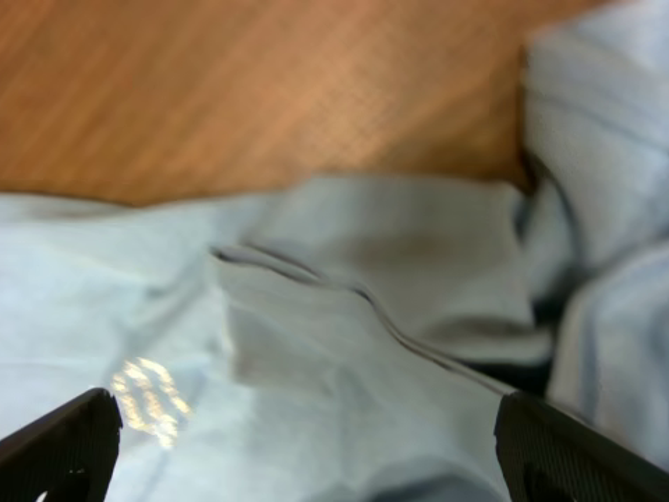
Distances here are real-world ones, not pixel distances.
Query: Based on this photo, what's the distance between pixel (611, 315) and pixel (435, 375)?
Result: Around 6.0 centimetres
Query: How far away from the viewer does pixel (237, 424) sit?
Result: Around 19.0 centimetres
Query: Give the depth of pixel (555, 64) relative to the camera.
Result: Around 14.6 centimetres
Query: Where along the depth axis is pixel (381, 207), counting from the camera?
Result: Around 16.3 centimetres
Query: Along the viewing direction, how far away is pixel (520, 265)?
Result: Around 15.4 centimetres
Query: What is the Euclidean distance between pixel (541, 62) and pixel (381, 207)?
Result: Around 6.8 centimetres
